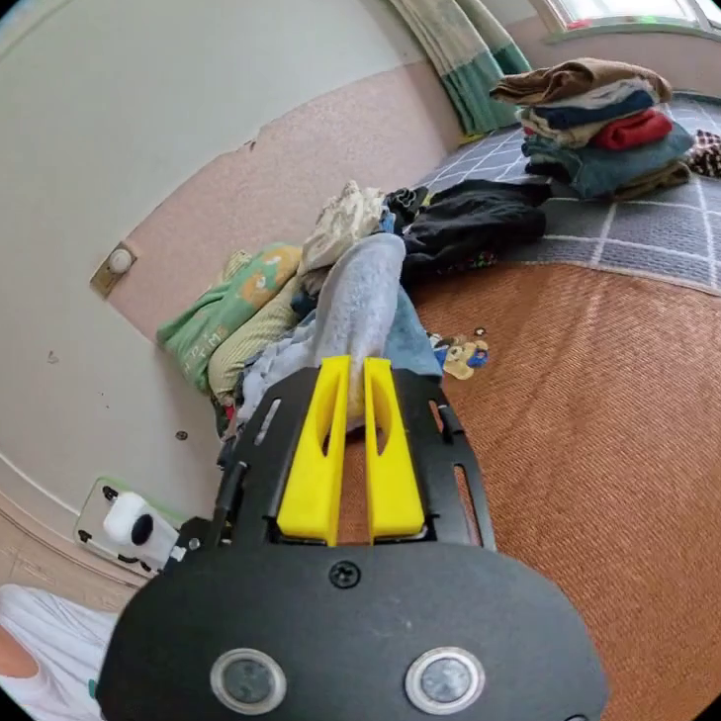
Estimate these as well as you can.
From where the picture was taken, the spot at pixel (423, 309) is about 642 millimetres away.
From where the picture was taken, the spot at pixel (339, 188) is about 1332 millimetres away.
From where the picture was taken, the spot at pixel (322, 169) is about 1262 millimetres away.
From where the picture was taken, the spot at pixel (259, 154) is about 1095 millimetres away.
From where the picture was taken, the spot at pixel (418, 336) is about 528 millimetres away.
